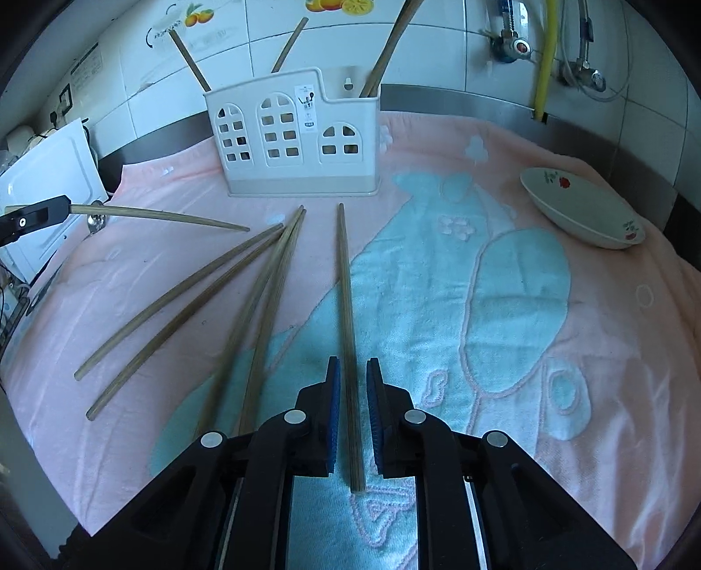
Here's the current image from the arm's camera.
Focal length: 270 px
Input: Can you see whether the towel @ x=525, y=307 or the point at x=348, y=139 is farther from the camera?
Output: The point at x=348, y=139.
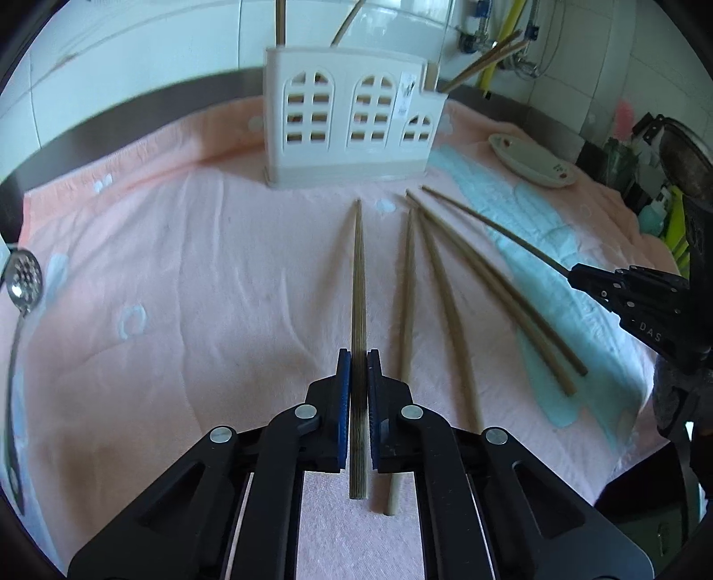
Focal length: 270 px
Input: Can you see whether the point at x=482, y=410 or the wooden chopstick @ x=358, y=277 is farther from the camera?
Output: The wooden chopstick @ x=358, y=277.
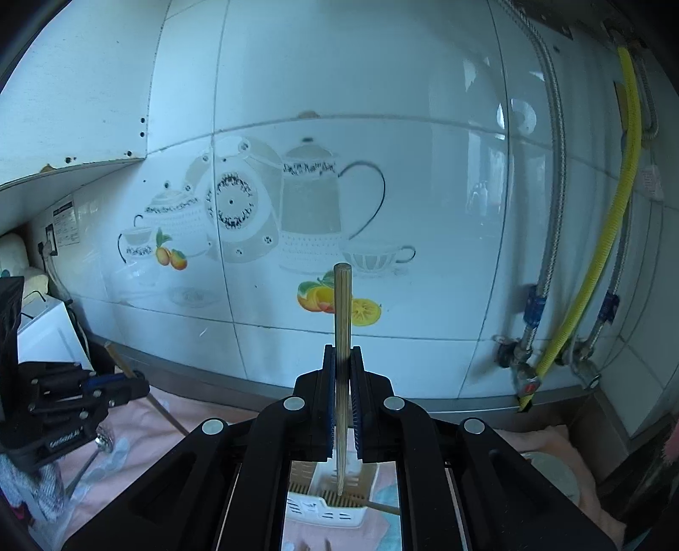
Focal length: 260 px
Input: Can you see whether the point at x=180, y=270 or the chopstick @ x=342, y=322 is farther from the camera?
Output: The point at x=180, y=270.
